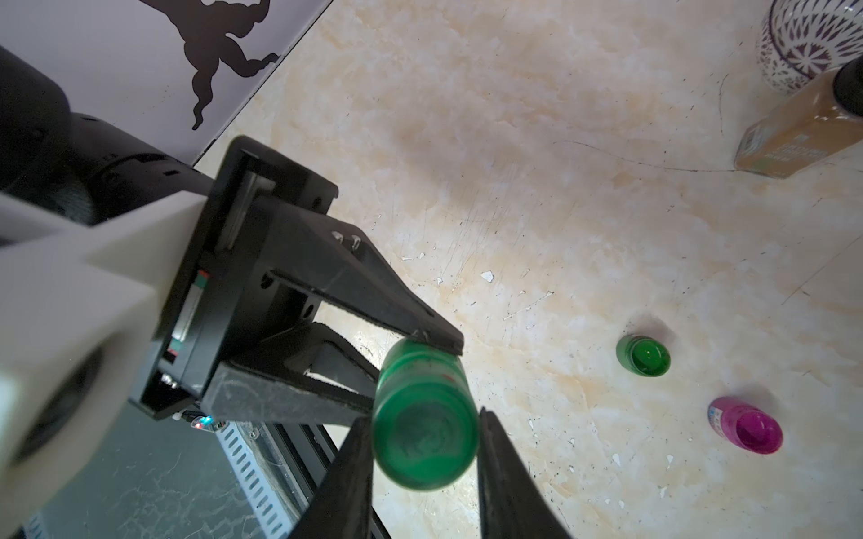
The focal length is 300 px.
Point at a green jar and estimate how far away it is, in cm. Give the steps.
Location: (424, 416)
Endpoints: (372, 414), (478, 414)
Apparent size = 478 − 372 = 106 px
Physical size ≈ 3.1 cm
Distance from the camera = focal length × physical size ÷ apparent size = 300 × 3.1 ÷ 106 = 8.8 cm
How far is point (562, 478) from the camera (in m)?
0.294
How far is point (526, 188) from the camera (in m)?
0.343
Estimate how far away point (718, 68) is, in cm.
30.9
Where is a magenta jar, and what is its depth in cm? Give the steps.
Location: (741, 423)
Endpoints: (735, 444), (754, 407)
Apparent size = √((754 − 735)² + (444 − 407)²) = 42 px
Physical size ≈ 3.2 cm
Distance from the camera = focal length × physical size ÷ apparent size = 300 × 3.2 ÷ 42 = 22.9 cm
